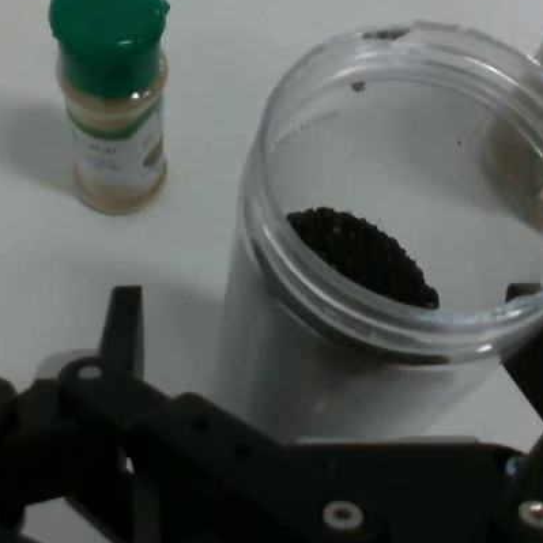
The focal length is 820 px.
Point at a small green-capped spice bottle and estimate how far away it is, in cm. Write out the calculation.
Location: (108, 12)
Edge pixels: (63, 91), (162, 91)
Apparent size = 162 - 63 = 99 px
Real size ≈ 3.3 cm
Distance from the camera = focal length * real size / apparent size = 820 * 3.3 / 99 = 27.3 cm
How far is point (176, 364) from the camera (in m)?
0.309
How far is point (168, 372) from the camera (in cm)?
30.8
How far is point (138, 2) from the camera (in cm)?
25.9
